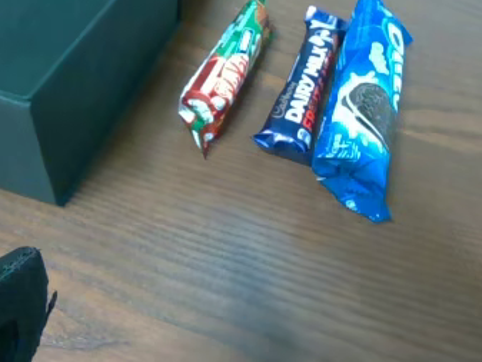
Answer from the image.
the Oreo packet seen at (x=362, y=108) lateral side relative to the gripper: right
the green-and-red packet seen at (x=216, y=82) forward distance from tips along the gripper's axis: 8 inches
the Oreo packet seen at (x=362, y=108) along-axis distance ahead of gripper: 7 inches
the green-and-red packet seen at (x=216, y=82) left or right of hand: left
